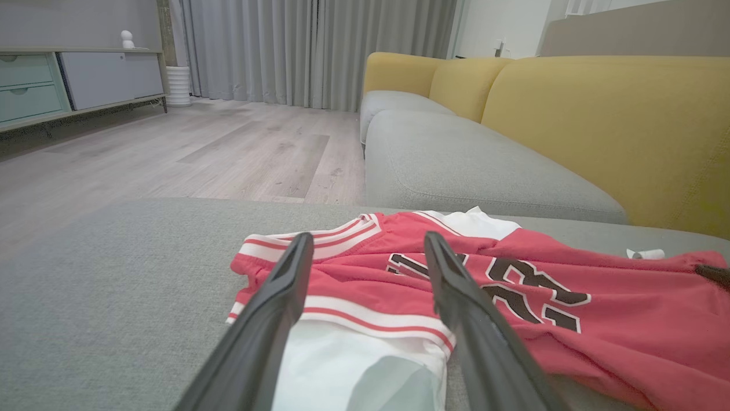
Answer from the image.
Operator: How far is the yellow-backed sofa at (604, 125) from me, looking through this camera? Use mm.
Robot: approximately 758 mm
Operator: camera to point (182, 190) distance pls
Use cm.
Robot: approximately 119.2 cm
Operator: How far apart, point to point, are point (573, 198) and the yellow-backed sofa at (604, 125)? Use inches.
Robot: approximately 12.9 in
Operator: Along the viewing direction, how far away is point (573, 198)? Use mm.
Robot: approximately 602 mm
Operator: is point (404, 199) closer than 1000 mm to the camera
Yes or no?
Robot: yes
